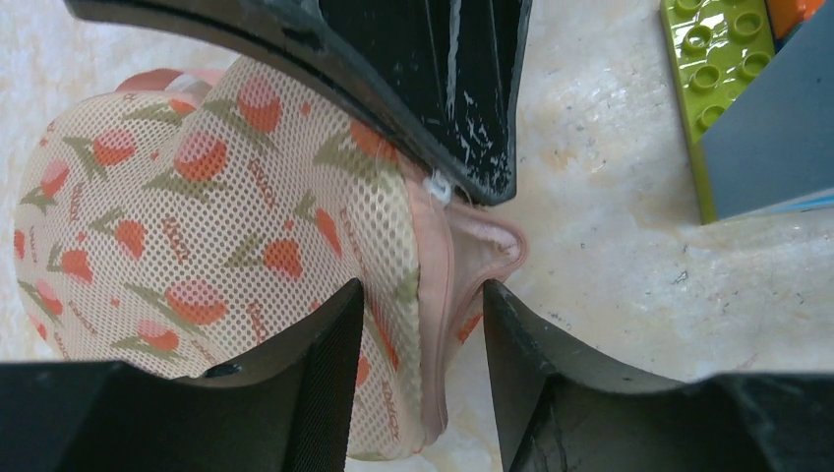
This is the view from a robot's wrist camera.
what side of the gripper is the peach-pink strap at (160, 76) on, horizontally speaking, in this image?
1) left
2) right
1) left
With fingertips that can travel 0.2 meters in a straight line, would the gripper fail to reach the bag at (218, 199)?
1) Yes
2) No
2) No
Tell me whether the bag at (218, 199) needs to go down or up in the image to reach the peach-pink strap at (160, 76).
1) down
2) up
2) up
